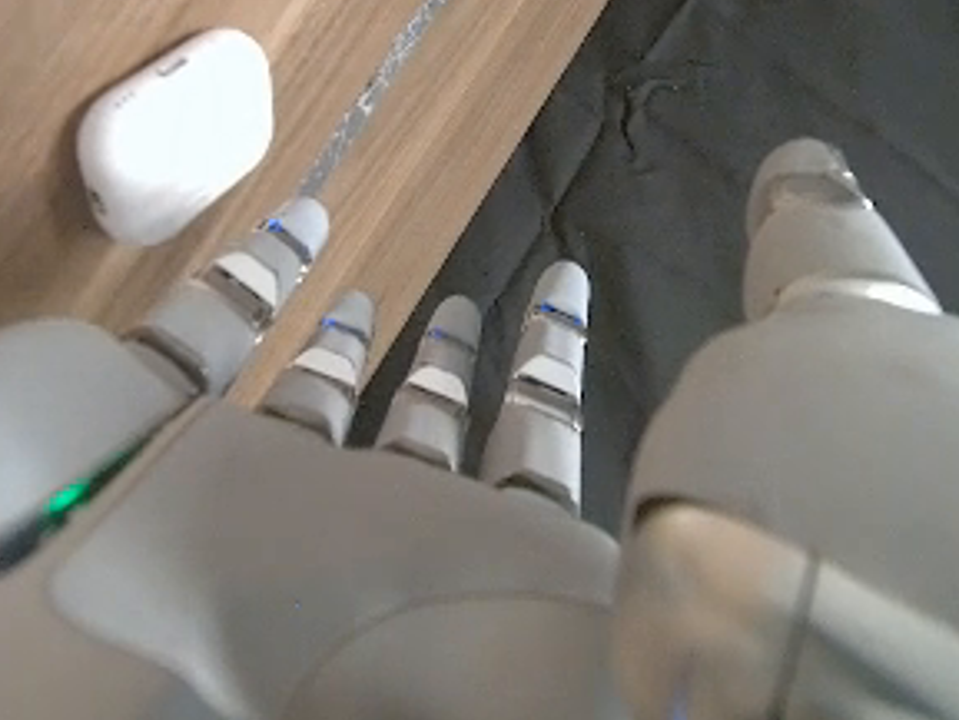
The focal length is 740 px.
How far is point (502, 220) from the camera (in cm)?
59.5
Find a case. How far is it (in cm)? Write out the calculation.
Position in the image: (170, 131)
Edges: (87, 198), (270, 77)
Apparent size = √((270 - 87)² + (198 - 77)²) = 219 px
Physical size ≈ 6.0 cm
Depth = focal length · physical size / apparent size = 740 · 6.0 / 219 = 20.3 cm
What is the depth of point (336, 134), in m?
0.316
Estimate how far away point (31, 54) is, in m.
0.169
